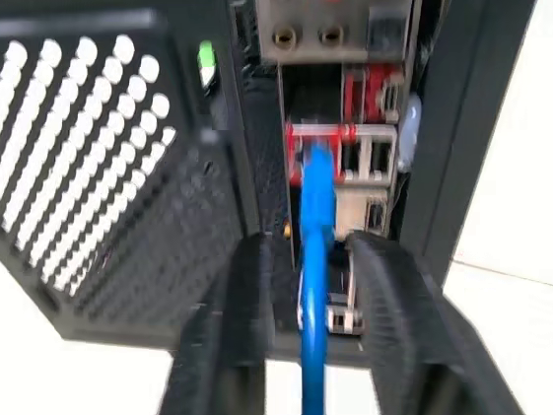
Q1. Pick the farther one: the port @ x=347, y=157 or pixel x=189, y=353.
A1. port @ x=347, y=157

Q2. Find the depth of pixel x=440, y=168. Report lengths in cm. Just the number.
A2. 11.6

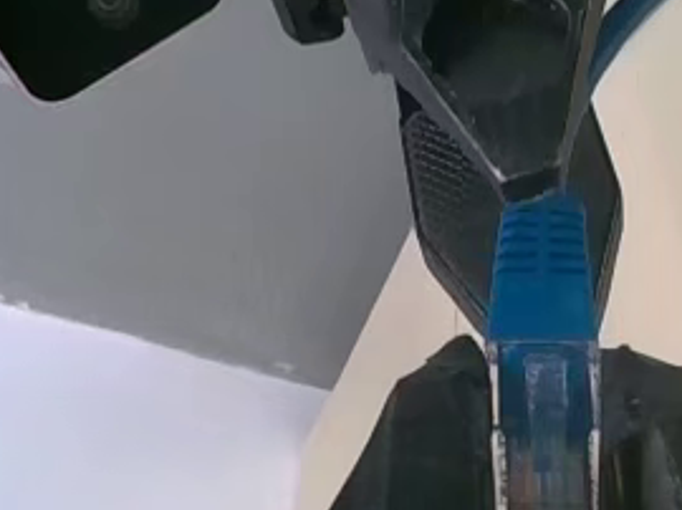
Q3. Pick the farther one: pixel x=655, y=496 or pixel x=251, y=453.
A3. pixel x=251, y=453

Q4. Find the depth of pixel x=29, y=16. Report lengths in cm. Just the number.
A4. 16.1

